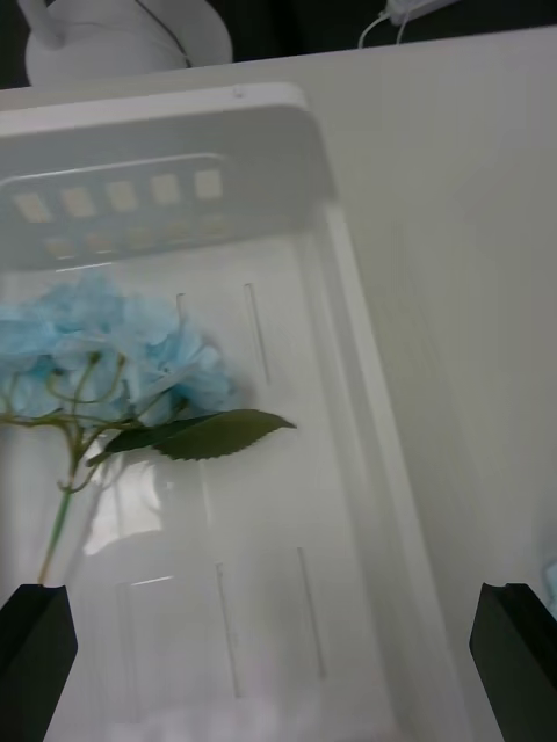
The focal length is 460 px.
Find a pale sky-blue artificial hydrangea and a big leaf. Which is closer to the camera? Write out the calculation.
Pale sky-blue artificial hydrangea: at (138, 366), depth ≈ 24.2 cm
Big leaf: at (225, 434), depth ≈ 28.5 cm
Compare the depths: 24.2 < 28.5
Closer to the camera: pale sky-blue artificial hydrangea
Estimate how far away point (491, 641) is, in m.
0.10
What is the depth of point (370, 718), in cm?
26.4
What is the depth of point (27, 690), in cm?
8.5
